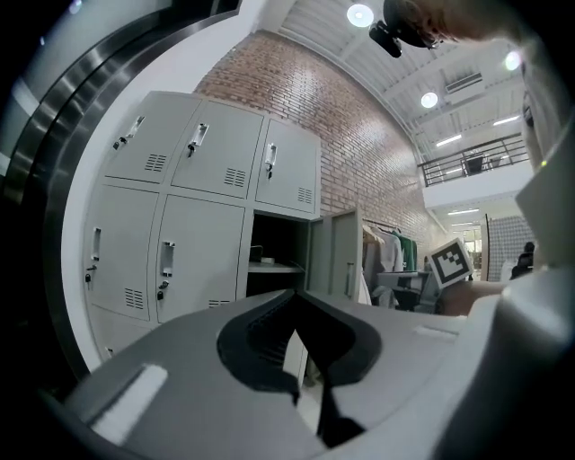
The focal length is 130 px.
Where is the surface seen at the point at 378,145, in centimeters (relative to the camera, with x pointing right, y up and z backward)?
(124.0, 109.4, -153.0)

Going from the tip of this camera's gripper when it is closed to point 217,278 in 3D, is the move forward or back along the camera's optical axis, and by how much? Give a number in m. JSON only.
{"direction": "forward", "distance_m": 0.279}

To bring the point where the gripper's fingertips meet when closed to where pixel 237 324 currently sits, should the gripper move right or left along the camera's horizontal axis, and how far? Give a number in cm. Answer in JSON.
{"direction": "left", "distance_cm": 3.3}

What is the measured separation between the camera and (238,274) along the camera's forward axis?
1.376 ft

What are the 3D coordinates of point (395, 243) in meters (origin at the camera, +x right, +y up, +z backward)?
(0.885, -0.154, -0.956)

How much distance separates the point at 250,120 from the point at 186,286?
2.191 ft

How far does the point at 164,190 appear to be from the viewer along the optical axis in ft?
1.10

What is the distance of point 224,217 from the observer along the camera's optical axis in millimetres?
417

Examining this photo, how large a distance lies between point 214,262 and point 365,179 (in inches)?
60.52

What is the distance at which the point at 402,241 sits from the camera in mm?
1139

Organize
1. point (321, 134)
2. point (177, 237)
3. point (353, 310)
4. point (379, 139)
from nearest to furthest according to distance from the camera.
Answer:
point (353, 310), point (177, 237), point (321, 134), point (379, 139)

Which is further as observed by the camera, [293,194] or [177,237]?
[293,194]

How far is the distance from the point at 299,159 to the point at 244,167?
0.804 feet

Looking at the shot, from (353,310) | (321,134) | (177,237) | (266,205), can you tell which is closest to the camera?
(353,310)

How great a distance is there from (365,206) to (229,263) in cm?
134.6

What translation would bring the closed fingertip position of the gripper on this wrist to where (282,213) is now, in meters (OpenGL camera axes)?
(-0.034, 0.096, -0.399)

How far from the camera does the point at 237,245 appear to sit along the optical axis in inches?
16.87

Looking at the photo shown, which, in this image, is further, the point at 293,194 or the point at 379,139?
the point at 379,139

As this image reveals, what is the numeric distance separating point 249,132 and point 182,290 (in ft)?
2.04

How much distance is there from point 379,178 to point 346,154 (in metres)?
0.59

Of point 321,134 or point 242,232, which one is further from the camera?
point 321,134

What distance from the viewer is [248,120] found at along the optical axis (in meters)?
0.48

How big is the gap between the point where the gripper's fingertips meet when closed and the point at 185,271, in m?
0.42

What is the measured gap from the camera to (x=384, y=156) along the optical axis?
1553 millimetres

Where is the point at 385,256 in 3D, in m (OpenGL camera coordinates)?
(0.760, -0.252, -0.923)

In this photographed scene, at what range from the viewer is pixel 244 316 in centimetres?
6.1

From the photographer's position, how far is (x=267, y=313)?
0.224ft
